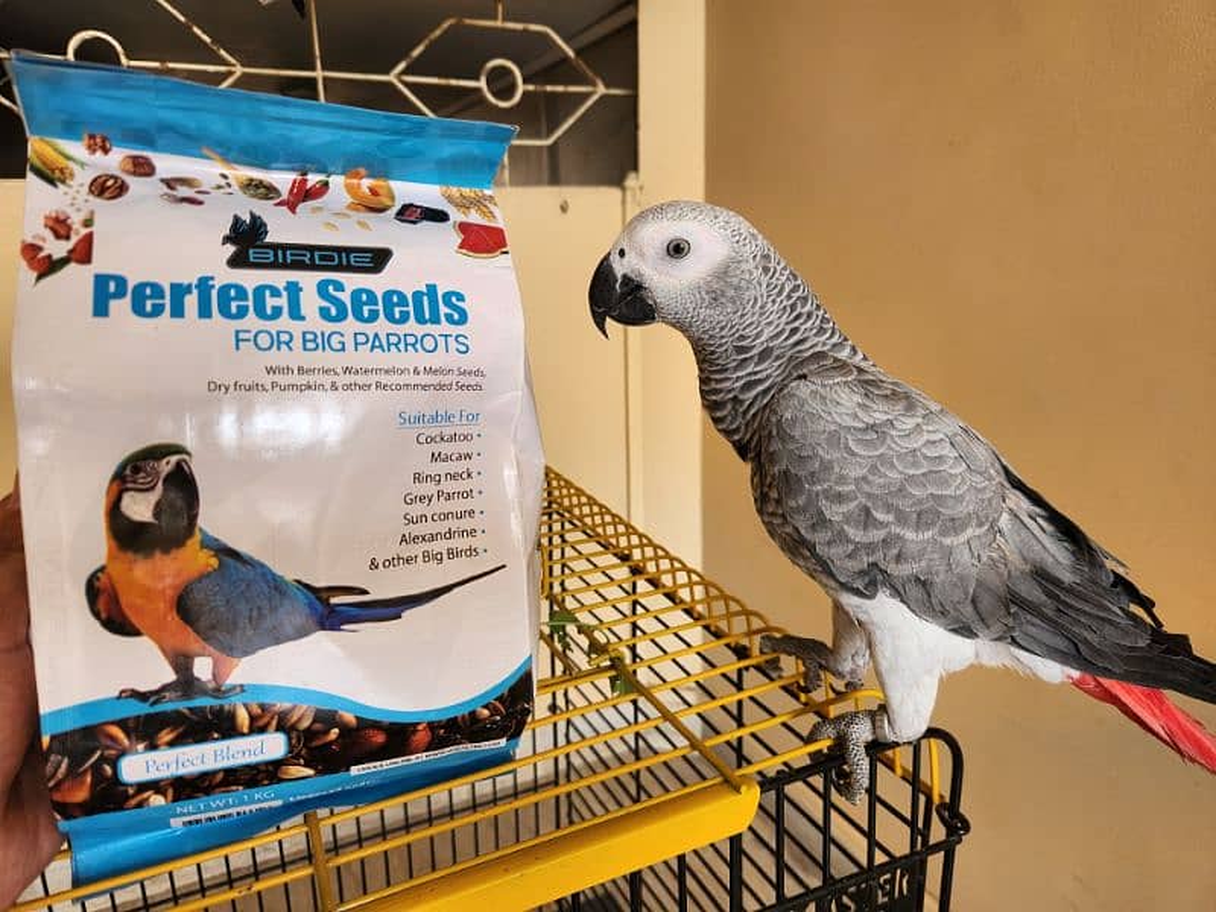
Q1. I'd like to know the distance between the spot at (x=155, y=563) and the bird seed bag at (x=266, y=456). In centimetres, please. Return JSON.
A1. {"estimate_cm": 4.8}

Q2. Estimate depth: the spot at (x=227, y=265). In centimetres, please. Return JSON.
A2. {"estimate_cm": 31.8}

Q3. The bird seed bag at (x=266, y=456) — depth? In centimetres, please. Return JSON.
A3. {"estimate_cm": 30.8}

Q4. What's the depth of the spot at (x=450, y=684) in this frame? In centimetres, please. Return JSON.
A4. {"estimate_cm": 33.2}

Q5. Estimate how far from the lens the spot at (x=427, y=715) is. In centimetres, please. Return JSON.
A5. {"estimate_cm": 32.9}

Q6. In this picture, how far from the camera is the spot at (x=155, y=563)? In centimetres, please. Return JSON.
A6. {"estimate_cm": 29.8}

